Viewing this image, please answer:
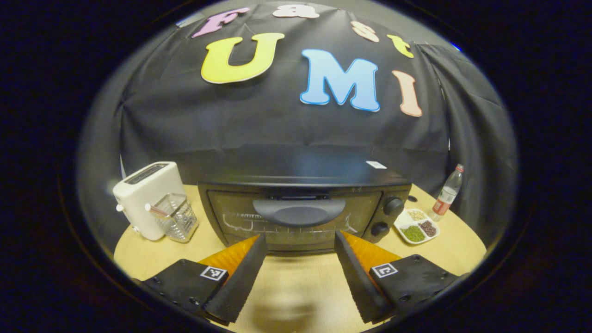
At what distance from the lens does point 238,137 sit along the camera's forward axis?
1.617 feet

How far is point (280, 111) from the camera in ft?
1.60

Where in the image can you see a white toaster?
(143, 196)

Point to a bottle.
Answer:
(447, 193)

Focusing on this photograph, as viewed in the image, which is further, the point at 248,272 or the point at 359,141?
the point at 359,141

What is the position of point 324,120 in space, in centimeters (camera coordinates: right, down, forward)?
(10.7, -20.5, 51.9)

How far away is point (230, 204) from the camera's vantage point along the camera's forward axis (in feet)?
0.65

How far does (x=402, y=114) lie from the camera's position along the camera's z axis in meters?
0.55

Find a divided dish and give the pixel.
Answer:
(416, 225)

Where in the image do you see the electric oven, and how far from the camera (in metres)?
[303,211], 0.184 metres

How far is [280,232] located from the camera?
0.23 m

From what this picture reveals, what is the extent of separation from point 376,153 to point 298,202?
54.8 centimetres

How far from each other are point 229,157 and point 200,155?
298mm

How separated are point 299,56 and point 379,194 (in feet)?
1.98

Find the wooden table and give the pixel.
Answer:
[296,286]

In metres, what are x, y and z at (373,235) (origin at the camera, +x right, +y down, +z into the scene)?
(0.162, 0.160, 0.251)

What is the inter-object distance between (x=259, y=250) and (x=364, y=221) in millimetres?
196

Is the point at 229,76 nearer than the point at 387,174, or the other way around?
the point at 387,174

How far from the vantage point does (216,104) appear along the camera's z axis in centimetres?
43.8

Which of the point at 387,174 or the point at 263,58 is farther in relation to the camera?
the point at 263,58

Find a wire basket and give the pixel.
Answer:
(175, 217)

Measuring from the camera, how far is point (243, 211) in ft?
0.67

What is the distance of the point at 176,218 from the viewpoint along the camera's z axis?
237 mm
